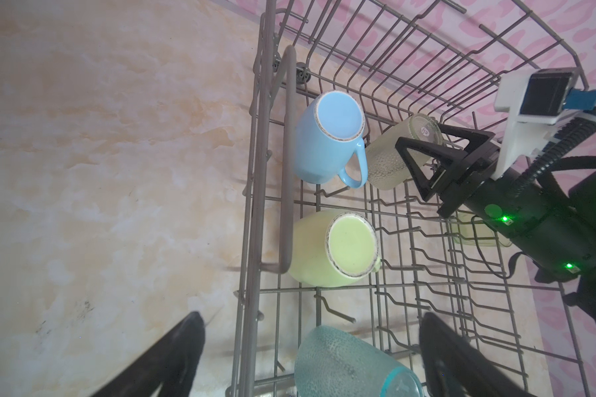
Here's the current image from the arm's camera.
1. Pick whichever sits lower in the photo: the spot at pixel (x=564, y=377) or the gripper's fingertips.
The spot at pixel (x=564, y=377).
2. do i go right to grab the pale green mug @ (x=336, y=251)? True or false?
True.
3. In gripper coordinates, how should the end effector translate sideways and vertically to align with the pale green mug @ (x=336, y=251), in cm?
Right by 2.6cm / down by 4.1cm.
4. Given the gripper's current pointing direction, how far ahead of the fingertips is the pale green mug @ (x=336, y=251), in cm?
Around 9.6cm.
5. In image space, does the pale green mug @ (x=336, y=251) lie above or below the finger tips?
Above.
